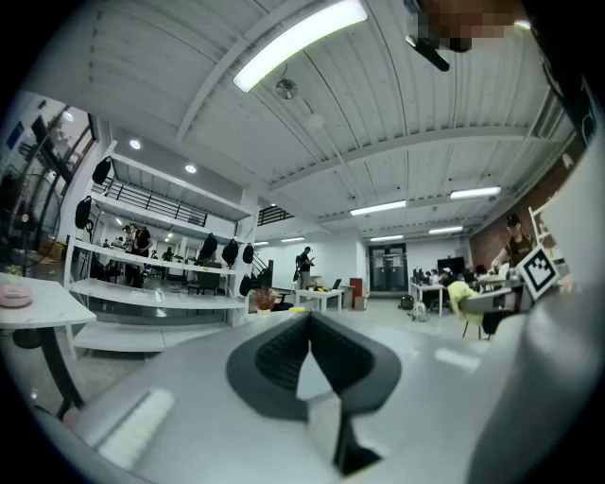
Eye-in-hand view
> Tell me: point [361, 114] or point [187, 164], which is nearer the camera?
point [361, 114]
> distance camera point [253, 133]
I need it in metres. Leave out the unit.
1.70
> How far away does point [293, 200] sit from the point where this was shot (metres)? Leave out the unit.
3.60
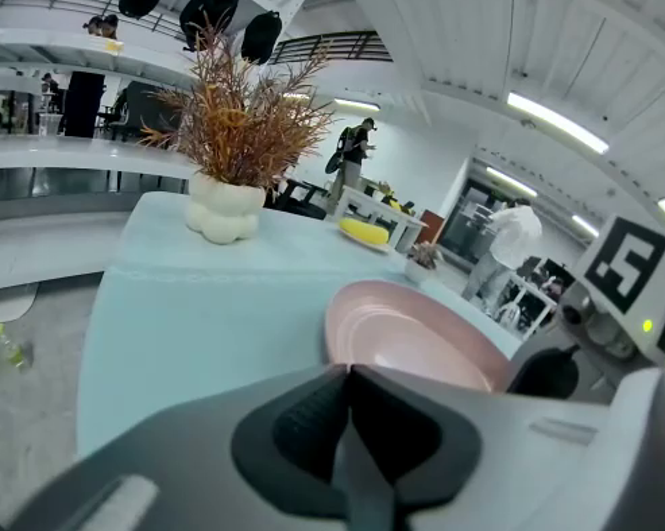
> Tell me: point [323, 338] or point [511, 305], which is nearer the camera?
point [323, 338]
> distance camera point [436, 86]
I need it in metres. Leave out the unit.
2.24
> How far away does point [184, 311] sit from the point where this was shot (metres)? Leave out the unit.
0.15
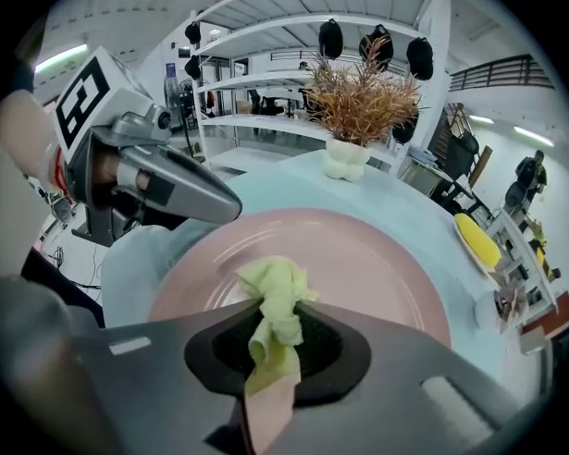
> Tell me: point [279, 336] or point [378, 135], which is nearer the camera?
point [279, 336]
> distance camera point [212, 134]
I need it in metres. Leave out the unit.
1.86
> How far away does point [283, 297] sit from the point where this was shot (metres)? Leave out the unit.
0.09
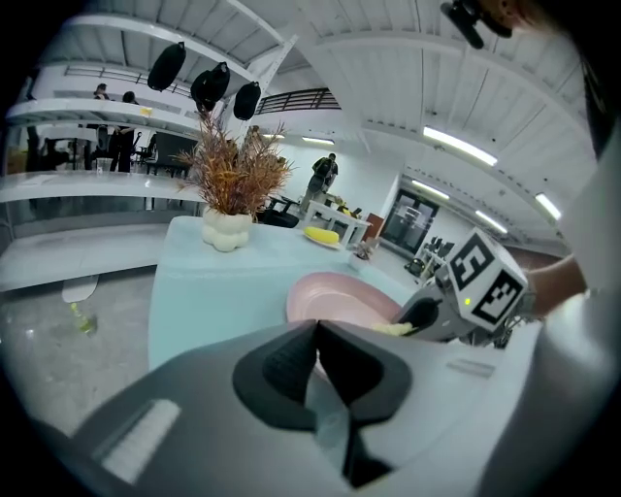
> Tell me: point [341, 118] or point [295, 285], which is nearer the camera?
point [295, 285]
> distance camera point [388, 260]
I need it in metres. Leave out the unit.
3.90
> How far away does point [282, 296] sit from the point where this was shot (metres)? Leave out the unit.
0.24
